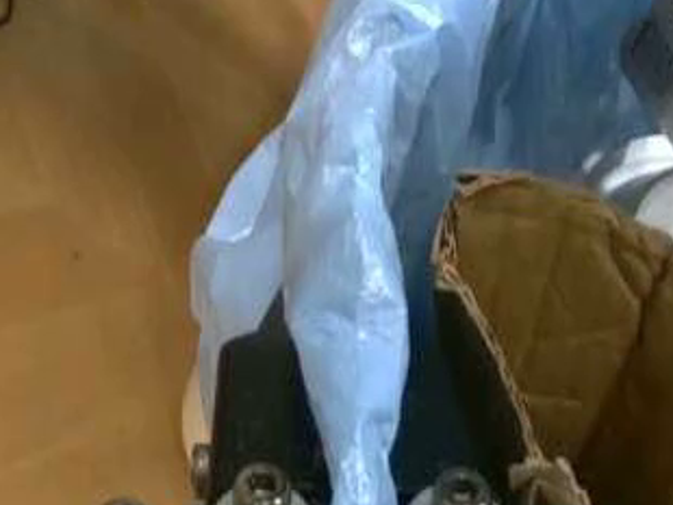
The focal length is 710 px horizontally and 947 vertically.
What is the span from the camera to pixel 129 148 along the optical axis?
3.718ft

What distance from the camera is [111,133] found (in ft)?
3.688

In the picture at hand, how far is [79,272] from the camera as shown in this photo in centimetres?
99.3

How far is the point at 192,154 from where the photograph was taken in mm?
1202

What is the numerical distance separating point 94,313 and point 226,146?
370 millimetres

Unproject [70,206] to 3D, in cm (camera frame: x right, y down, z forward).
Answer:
(-39.8, -5.1, 102.8)

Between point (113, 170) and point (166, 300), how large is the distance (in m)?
0.183

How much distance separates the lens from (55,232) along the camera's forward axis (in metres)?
0.998

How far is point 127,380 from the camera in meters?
0.967

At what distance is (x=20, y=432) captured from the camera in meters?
0.856

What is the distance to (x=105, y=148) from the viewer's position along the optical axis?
1105mm

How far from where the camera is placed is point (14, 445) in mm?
844

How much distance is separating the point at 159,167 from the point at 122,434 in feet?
1.198

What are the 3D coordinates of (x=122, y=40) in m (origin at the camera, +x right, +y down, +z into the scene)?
(-0.373, -0.276, 1.217)

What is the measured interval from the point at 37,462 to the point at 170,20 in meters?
0.691

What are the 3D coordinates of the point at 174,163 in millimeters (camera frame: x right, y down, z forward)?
(-272, -111, 1172)
